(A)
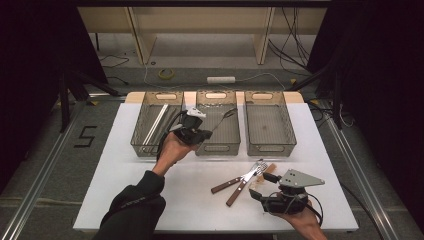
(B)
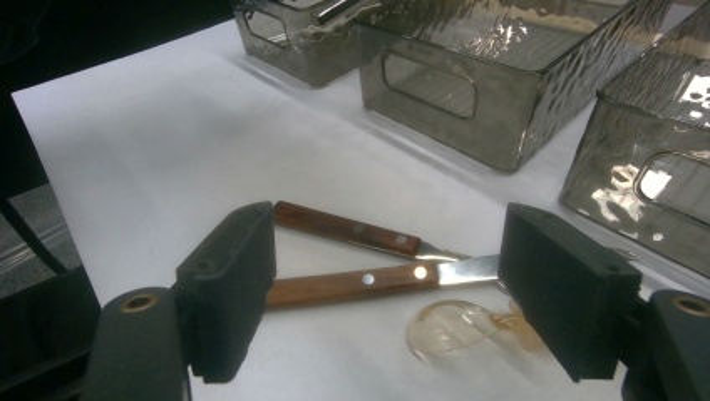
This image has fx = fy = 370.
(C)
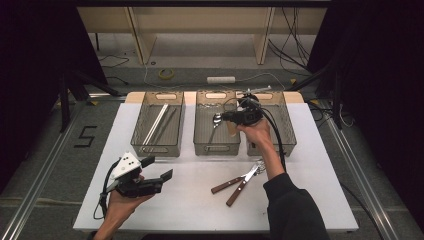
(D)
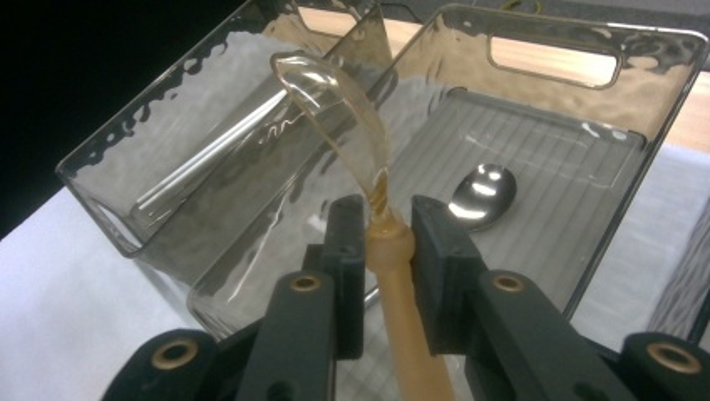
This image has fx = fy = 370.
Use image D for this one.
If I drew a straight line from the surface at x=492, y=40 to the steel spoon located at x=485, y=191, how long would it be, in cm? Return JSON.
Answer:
{"value_cm": 11.5}
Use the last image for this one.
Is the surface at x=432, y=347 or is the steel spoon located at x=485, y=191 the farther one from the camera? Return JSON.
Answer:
{"value": "steel spoon located at x=485, y=191"}
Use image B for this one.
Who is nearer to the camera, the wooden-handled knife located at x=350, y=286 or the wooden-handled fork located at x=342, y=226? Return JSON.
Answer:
{"value": "wooden-handled knife"}
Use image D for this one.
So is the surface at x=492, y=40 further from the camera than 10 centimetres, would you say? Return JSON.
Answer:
{"value": true}
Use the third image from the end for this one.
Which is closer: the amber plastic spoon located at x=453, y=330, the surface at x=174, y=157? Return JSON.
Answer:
{"value": "amber plastic spoon located at x=453, y=330"}
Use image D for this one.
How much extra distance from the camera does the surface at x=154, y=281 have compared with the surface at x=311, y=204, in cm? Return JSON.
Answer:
{"value_cm": 6.4}
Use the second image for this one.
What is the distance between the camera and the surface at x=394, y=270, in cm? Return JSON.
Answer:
{"value_cm": 19.4}
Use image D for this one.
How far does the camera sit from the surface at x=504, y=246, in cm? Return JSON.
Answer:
{"value_cm": 23.0}
